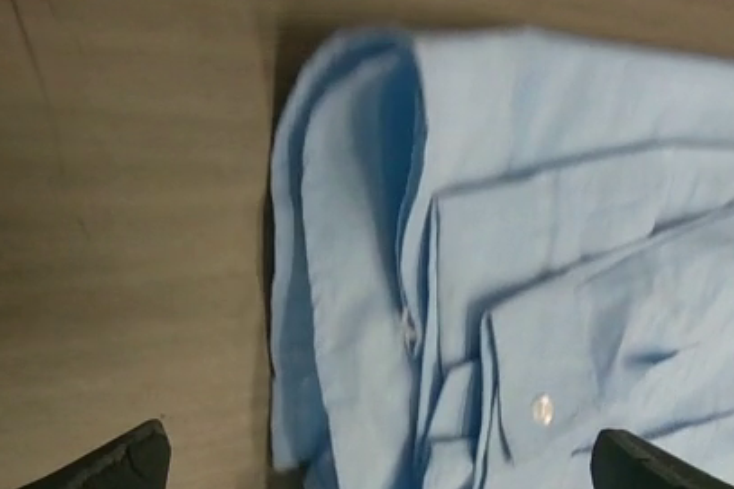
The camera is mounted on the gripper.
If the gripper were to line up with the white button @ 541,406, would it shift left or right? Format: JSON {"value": "right"}
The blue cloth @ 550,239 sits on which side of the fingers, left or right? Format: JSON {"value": "right"}
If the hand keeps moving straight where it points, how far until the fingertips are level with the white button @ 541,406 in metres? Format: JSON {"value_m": 0.078}
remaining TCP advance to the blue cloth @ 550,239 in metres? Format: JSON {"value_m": 0.124}
